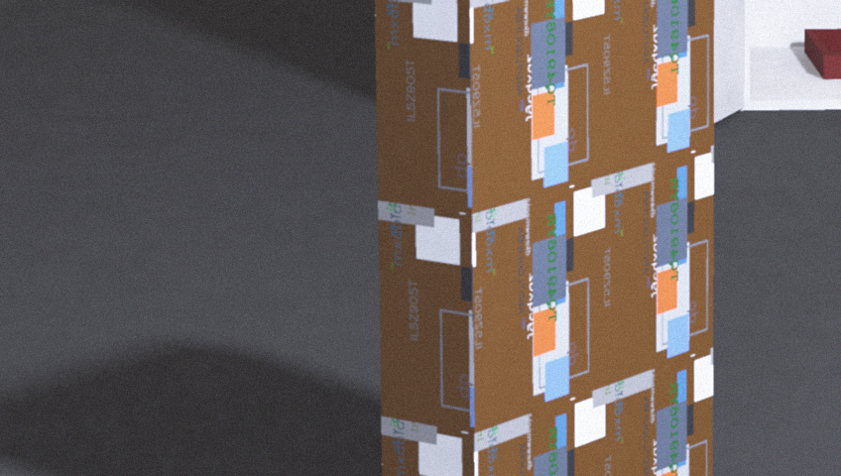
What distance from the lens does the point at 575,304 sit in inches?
68.36

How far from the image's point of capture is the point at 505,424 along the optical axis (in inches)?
67.04

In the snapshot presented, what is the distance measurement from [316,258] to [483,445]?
0.753 metres

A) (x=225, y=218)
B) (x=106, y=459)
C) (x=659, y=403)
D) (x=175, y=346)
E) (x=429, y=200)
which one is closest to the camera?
(x=429, y=200)

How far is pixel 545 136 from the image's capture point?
1701 mm

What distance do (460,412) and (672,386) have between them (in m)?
0.161

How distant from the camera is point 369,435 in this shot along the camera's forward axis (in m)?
2.005

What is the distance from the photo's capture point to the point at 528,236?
1.699 m

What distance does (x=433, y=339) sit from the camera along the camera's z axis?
1689 millimetres

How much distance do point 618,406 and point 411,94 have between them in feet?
0.661

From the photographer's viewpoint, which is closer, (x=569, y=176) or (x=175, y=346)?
(x=569, y=176)

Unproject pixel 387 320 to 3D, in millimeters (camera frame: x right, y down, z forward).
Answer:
(-15, 38, 1704)

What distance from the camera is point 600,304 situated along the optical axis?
1.753 meters

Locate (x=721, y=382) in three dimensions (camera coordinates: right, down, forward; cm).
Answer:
(16.9, 8.1, 210.7)

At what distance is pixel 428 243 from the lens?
1.681 meters

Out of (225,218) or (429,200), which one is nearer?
(429,200)

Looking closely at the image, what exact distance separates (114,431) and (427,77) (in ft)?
1.410

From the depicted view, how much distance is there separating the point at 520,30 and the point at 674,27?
0.410 ft

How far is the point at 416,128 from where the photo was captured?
1.674 meters

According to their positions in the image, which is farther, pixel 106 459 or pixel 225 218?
pixel 225 218

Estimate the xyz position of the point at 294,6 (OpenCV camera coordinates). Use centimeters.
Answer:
(-11.8, -21.6, 349.2)

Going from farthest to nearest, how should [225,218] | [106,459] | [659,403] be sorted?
[225,218] > [106,459] > [659,403]
